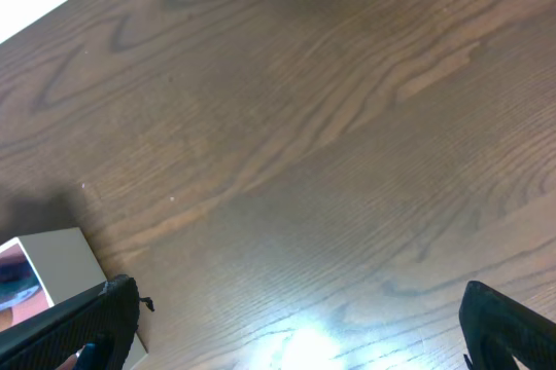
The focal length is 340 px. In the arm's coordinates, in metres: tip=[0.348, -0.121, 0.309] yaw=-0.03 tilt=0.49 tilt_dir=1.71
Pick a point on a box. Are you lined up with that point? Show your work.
Box: pixel (57, 252)
Going straight down, the gripper lands at: (320, 226)
Gap right in the image ≈ -0.301 m
Gap up in the image ≈ -0.030 m
Image right, in the arm's axes = (cos(yaw), sin(yaw)) = (cos(-0.03), sin(-0.03)) = (1.000, -0.030)
Image up, in the arm's axes = (-sin(yaw), cos(yaw)) = (0.030, 1.000)
Move = gap right · image right + gap up · image up = -0.301 · (1.000, -0.030) + (-0.030) · (0.030, 1.000) = (-0.302, -0.021) m
Goal = tip + move = (0.348, -0.121) + (-0.302, -0.021) = (0.046, -0.142) m
Length of the move = √((-0.302)² + (-0.021)²) = 0.303 m
Lined up (within 0.02 m)? 0.303 ≥ 0.02, so no
